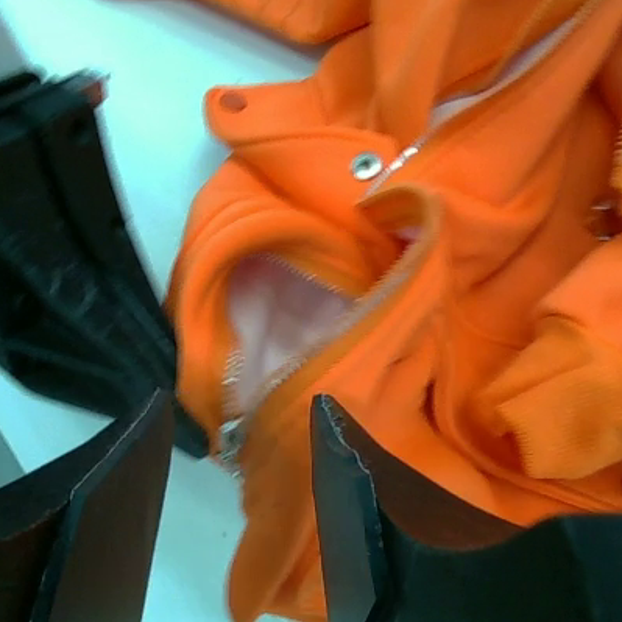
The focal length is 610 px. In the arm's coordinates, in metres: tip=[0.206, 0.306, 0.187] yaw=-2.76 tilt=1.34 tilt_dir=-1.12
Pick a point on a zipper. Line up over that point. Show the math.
Zipper: at (231, 434)
Spot straight below the gripper: (268, 438)
Gap right in the picture ~ -0.015 m
Gap up in the picture ~ 0.007 m
Picture right, in the arm's axes = (cos(yaw), sin(yaw)) = (cos(-2.76), sin(-2.76)) = (-0.928, -0.372)
Picture up, in the arm's axes = (-sin(yaw), cos(yaw)) = (0.372, -0.928)
Move = gap right * picture right + gap up * picture up = -0.015 * (-0.928, -0.372) + 0.007 * (0.372, -0.928) = (0.017, -0.001) m
Target = tip + move = (0.206, 0.306) + (0.017, -0.001) = (0.223, 0.305) m
Distance to move = sqrt(0.017**2 + (-0.001)**2) = 0.017 m
Lined up already (within 0.02 m)? 0.017 < 0.02, so yes
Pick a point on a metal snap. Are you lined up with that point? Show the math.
Metal snap: at (367, 164)
Spot straight below the gripper: (268, 438)
Gap right in the picture ~ 0.029 m
Gap up in the picture ~ 0.155 m
Picture right, in the arm's axes = (cos(yaw), sin(yaw)) = (cos(-2.76), sin(-2.76)) = (-0.928, -0.372)
Picture up, in the arm's axes = (-sin(yaw), cos(yaw)) = (0.372, -0.928)
Move = gap right * picture right + gap up * picture up = 0.029 * (-0.928, -0.372) + 0.155 * (0.372, -0.928) = (0.031, -0.155) m
Target = tip + move = (0.206, 0.306) + (0.031, -0.155) = (0.237, 0.151) m
Distance to move = sqrt(0.031**2 + (-0.155)**2) = 0.158 m
Lined up (within 0.02 m)? 0.158 >= 0.02, so no
